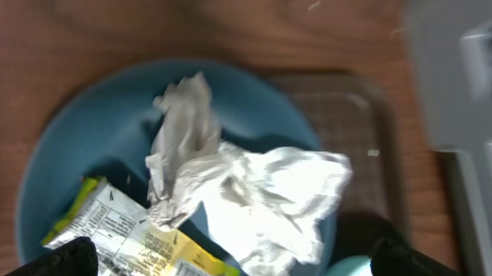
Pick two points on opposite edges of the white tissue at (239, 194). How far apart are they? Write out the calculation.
Real size ≈ 13.4 cm
Endpoints: (154, 147), (321, 240)
Size in the image = √((321 - 154)² + (240 - 147)²) = 191 px
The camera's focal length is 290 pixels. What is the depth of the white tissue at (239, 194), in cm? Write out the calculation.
Distance from the camera = focal length × real size / size in the image = 290 × 13.4 / 191 = 20.3 cm
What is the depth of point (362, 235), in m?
0.268
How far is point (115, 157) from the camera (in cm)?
21.7
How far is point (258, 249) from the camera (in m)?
0.220
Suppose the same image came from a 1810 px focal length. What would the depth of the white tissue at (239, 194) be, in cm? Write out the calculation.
Distance from the camera = focal length × real size / size in the image = 1810 × 13.4 / 191 = 127.0 cm
